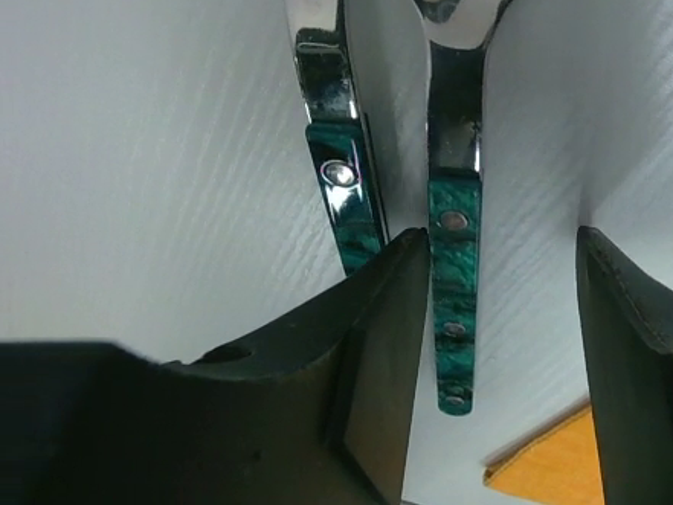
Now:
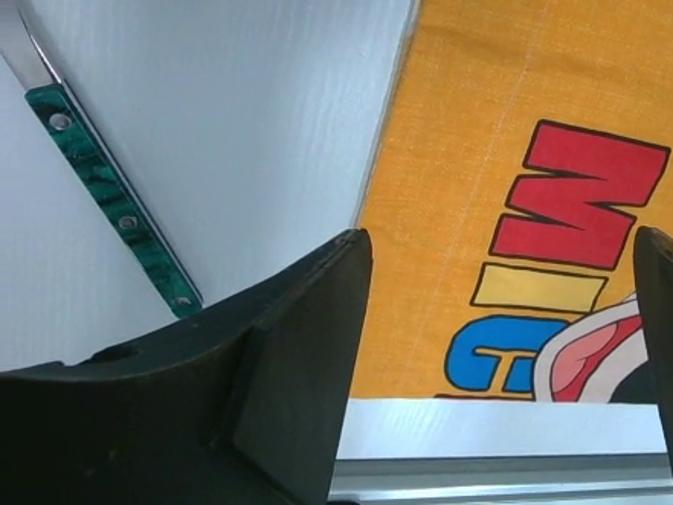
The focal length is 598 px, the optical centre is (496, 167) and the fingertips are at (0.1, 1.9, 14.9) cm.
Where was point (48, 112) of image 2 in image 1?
[324, 156]
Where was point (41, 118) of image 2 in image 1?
[315, 163]
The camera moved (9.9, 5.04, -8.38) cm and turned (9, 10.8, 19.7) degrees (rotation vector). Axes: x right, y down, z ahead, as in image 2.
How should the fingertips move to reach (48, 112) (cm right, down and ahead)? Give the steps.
Same point in image 1: (324, 156)
Lens distortion: small
With the camera's turn undone = (324, 156) rotated by (-9, -10.8, -19.7) degrees = (215, 337)
Shift in y = 337 - 112 = 225 px
Pixels from centre = 337 - 167 = 170 px
Depth = (focal length × move down - pixels from centre × move ahead) / shift = (598 × 5.04 - 170 × (-8.38)) / 225 = (3013.92 - (-1424.6)) / 225 = 4438.52 / 225 = 19.7 cm
Right of the camera ≈ -15.0 cm
Down from the camera ≈ -1.8 cm
From the fingertips = (right, down, depth) - fingertips = (-15.0, -1.8, 19.7) - (0.1, 1.9, 14.9) = (-15.1, -3.7, 4.8) cm
If I closed now, would that point be between the fingertips? no
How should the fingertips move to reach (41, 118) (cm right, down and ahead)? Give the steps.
Same point in image 1: (315, 163)
Lens distortion: small
With the camera's turn undone = (315, 163) rotated by (-9, -10.8, -19.7) degrees = (207, 348)
Shift in y = 348 - 118 = 230 px
Pixels from centre = 348 - 167 = 181 px
Depth = (focal length × move down - pixels from centre × move ahead) / shift = (598 × 5.04 - 181 × (-8.38)) / 230 = (3013.92 - (-1516.78)) / 230 = 4530.7 / 230 = 19.7 cm
Right of the camera ≈ -15.2 cm
Down from the camera ≈ -1.6 cm
From the fingertips = (right, down, depth) - fingertips = (-15.2, -1.6, 19.7) - (0.1, 1.9, 14.9) = (-15.3, -3.5, 4.8) cm
If I closed now, would that point be between the fingertips? no
